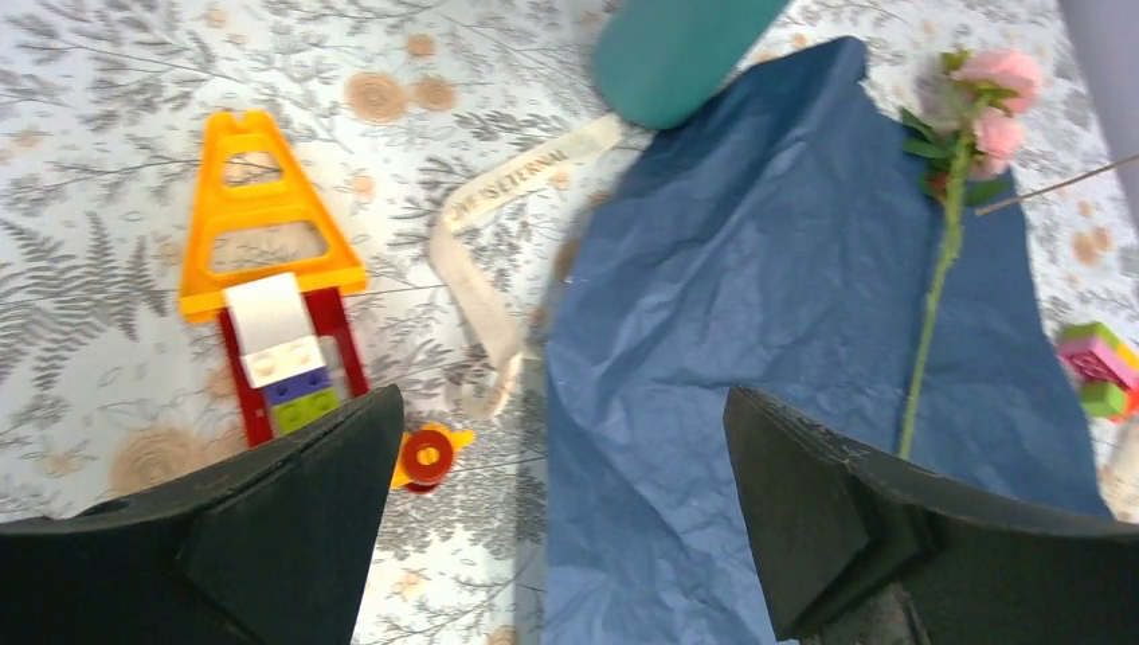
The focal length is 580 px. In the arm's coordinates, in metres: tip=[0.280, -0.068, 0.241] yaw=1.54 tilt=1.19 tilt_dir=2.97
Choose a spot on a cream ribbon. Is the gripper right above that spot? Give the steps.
Cream ribbon: pixel (579, 147)
Going straight down, the gripper lands at: (458, 450)
Offset right in the image ≈ 0.086 m
Offset up in the image ≈ 0.232 m
Image right, in the arm's axes = (cos(yaw), sin(yaw)) = (cos(1.54), sin(1.54)) = (0.031, 1.000)
Image up, in the arm's axes = (-sin(yaw), cos(yaw)) = (-1.000, 0.031)
Move = offset right × image right + offset up × image up = 0.086 × (0.031, 1.000) + 0.232 × (-1.000, 0.031) = (-0.229, 0.093) m
Target = tip + move = (0.280, -0.068) + (-0.229, 0.093) = (0.051, 0.025) m
Length of the move = √((-0.229)² + 0.093²) = 0.247 m
Lined up (within 0.02 m)? 0.247 ≥ 0.02, so no
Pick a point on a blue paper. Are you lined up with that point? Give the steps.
Blue paper: pixel (748, 278)
Going straight down, the gripper lands at: (458, 450)
Offset right in the image ≈ 0.218 m
Offset up in the image ≈ 0.138 m
Image right, in the arm's axes = (cos(yaw), sin(yaw)) = (cos(1.54), sin(1.54)) = (0.031, 1.000)
Image up, in the arm's axes = (-sin(yaw), cos(yaw)) = (-1.000, 0.031)
Move = offset right × image right + offset up × image up = 0.218 × (0.031, 1.000) + 0.138 × (-1.000, 0.031) = (-0.131, 0.222) m
Target = tip + move = (0.280, -0.068) + (-0.131, 0.222) = (0.149, 0.154) m
Length of the move = √((-0.131)² + 0.222²) = 0.258 m
Lined up (within 0.02 m)? 0.258 ≥ 0.02, so no
